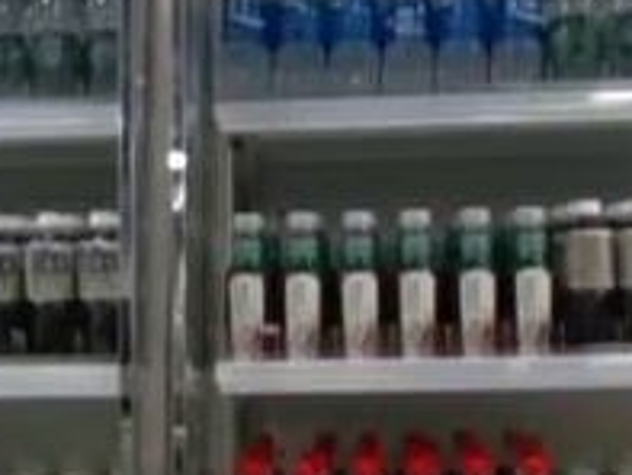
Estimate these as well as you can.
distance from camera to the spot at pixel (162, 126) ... 1.29 m
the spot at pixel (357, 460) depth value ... 1.33 m
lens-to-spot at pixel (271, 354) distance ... 1.37 m
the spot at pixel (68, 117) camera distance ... 1.40 m
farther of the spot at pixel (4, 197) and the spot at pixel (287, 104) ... the spot at pixel (4, 197)
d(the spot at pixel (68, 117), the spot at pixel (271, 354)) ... 0.40 m
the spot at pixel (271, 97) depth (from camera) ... 1.44 m
